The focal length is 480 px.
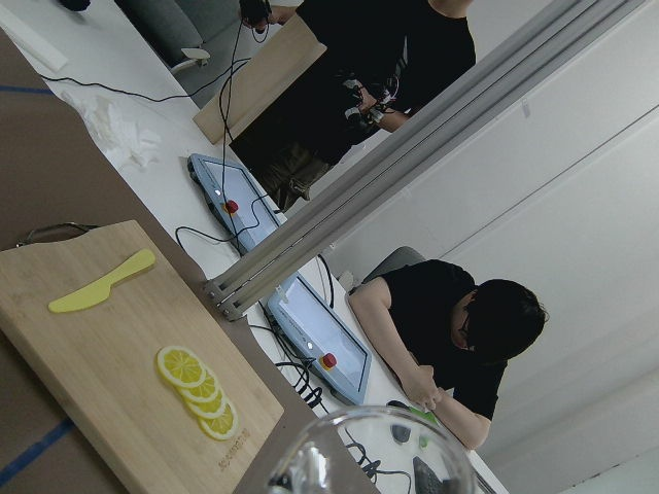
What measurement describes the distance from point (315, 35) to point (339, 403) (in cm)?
87.2

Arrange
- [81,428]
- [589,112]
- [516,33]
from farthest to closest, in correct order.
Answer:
[589,112], [516,33], [81,428]

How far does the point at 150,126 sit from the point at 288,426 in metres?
0.770

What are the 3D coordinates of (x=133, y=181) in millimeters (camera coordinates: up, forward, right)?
(122, 907, -376)

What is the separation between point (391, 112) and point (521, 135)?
40.01 inches

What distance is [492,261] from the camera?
2499 mm

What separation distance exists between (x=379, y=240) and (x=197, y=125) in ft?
4.914

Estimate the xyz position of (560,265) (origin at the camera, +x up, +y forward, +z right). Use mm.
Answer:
(-100, 2430, 1173)

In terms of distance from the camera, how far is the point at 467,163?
7.902ft

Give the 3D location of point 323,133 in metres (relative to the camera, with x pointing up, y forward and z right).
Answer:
(0.376, 1.594, -0.023)

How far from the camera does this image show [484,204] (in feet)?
8.005

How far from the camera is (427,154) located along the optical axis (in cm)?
57.3

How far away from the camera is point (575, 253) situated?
2401 millimetres

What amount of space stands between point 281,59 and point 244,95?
135 millimetres

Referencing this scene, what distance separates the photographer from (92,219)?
60.1 centimetres

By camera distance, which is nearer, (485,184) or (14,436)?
(14,436)

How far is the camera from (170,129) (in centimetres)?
116.0

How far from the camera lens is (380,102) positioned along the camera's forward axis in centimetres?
124.5

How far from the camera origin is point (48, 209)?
55.6 centimetres

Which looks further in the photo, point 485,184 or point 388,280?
point 485,184

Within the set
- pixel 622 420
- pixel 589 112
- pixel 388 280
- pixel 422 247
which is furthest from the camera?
pixel 422 247

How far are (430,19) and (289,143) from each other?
59.5 centimetres

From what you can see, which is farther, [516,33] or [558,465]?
[558,465]
